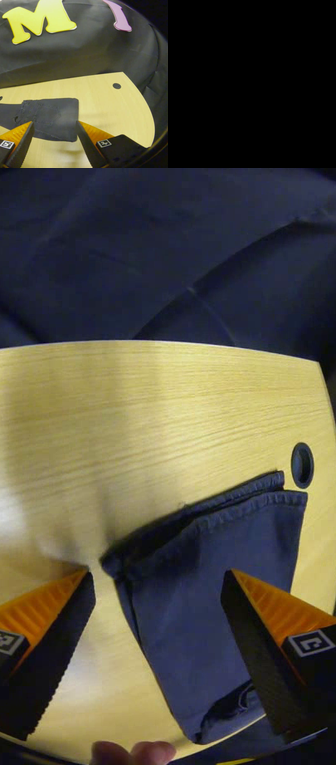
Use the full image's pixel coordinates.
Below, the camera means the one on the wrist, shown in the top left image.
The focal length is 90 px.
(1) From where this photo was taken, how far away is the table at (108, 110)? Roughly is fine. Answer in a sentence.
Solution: The estimated depth of the table at (108, 110) from the camera is 15 inches.
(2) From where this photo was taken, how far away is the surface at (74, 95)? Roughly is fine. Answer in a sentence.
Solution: The estimated depth of the surface at (74, 95) from the camera is 18 inches.
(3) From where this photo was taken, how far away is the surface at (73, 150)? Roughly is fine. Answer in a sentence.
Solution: The estimated depth of the surface at (73, 150) from the camera is 9 inches.
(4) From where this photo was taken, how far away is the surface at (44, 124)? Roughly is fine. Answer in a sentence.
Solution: The estimated depth of the surface at (44, 124) from the camera is 11 inches.
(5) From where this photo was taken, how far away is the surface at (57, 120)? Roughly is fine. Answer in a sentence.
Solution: The estimated depth of the surface at (57, 120) from the camera is 12 inches.
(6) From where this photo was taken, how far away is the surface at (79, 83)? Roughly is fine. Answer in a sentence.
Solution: The estimated depth of the surface at (79, 83) from the camera is 21 inches.
